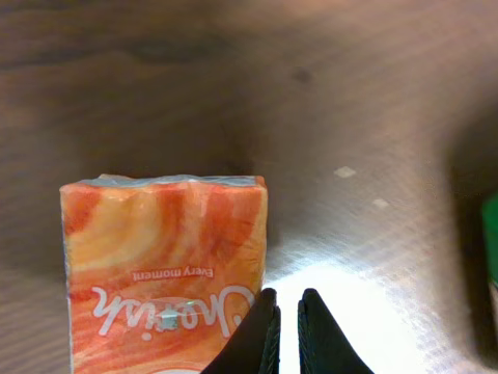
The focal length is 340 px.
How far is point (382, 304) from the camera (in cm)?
12.8
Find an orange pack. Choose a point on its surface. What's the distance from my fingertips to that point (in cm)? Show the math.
Where the fingertips would meet: pixel (282, 306), depth ≈ 9.5 cm
Orange pack: pixel (164, 234), depth ≈ 8.5 cm
Ahead = object depth - fingertip depth = 8.5 - 9.5 = -1.0 cm
Right of the fingertips ≈ -3.0 cm
Down from the fingertips ≈ -2.2 cm
Distance = √(ahead² + right² + down²) = √((-1.0)² + (-3.0)² + (-2.2)²) = 3.9 cm
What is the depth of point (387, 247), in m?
0.125
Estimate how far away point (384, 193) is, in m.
0.122
